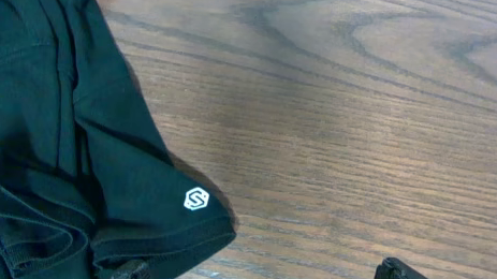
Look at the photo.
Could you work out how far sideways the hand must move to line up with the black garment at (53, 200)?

14.0 cm to the left to line up with the black garment at (53, 200).

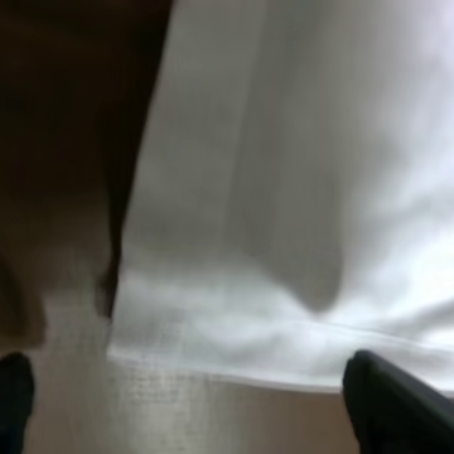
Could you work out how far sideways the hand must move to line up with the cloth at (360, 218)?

4.9 cm to the right to line up with the cloth at (360, 218).

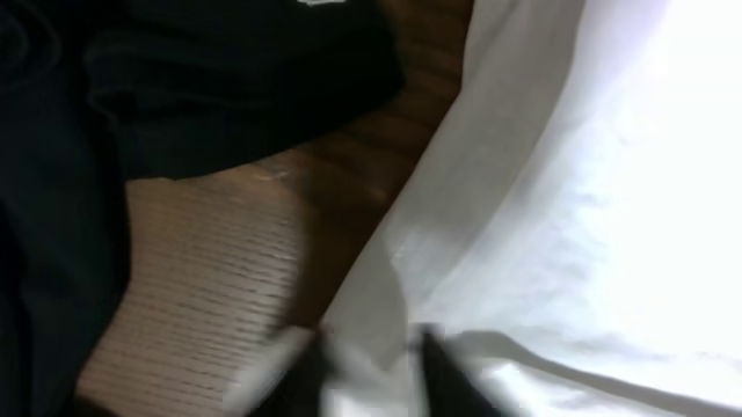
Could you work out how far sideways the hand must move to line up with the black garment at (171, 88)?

6.5 cm to the left to line up with the black garment at (171, 88).

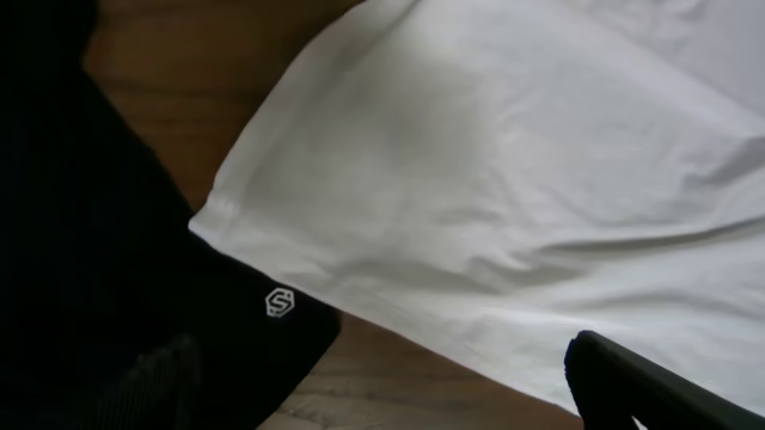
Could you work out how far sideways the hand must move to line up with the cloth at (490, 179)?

7.4 cm to the right to line up with the cloth at (490, 179).

